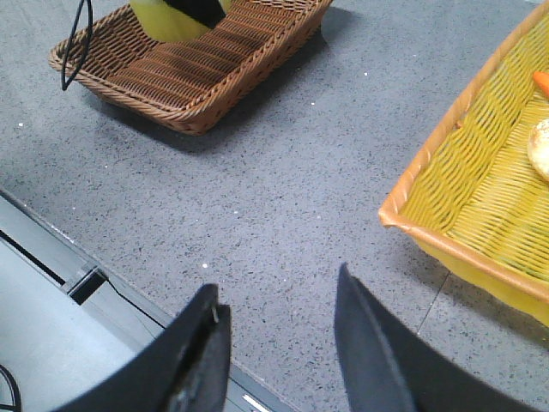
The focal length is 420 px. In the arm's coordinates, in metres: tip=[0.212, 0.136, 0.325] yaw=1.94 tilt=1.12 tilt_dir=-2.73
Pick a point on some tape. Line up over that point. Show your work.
Tape: at (167, 20)
Spot straight below the gripper: below the image
Error right in the image ≈ -0.123 m
Error up in the image ≈ 0.392 m
Image right, in the arm's axes = (cos(yaw), sin(yaw)) = (cos(1.94), sin(1.94)) = (-0.361, 0.933)
Image up, in the arm's axes = (-sin(yaw), cos(yaw)) = (-0.933, -0.361)
Move = error right × image right + error up × image up = -0.123 × (-0.361, 0.933) + 0.392 × (-0.933, -0.361) = (-0.321, -0.256) m
New position = tip + move = (0.212, 0.136) + (-0.321, -0.256) = (-0.109, -0.120) m
Distance to move = √((-0.321)² + (-0.256)²) = 0.411 m
Lined up before moving (within 0.02 m)? 0.411 ≥ 0.02, so no
